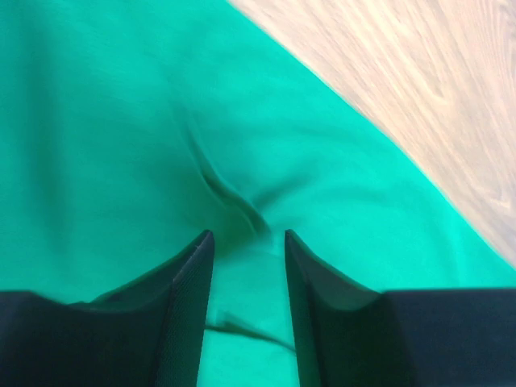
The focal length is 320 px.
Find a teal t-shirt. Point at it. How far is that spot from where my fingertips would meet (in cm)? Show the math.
Where the fingertips would meet: pixel (247, 237), depth ≈ 14.9 cm
Teal t-shirt: pixel (160, 122), depth ≈ 14.8 cm
Forward = object depth − fingertip depth = 14.8 − 14.9 = -0.1 cm
Right of the fingertips ≈ -4.1 cm
Down from the fingertips ≈ -5.4 cm
Straight-line distance = √(forward² + right² + down²) = √((-0.1)² + (-4.1)² + (-5.4)²) = 6.8 cm
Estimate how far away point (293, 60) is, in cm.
17.1
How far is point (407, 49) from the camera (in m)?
0.21
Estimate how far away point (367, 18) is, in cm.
18.7
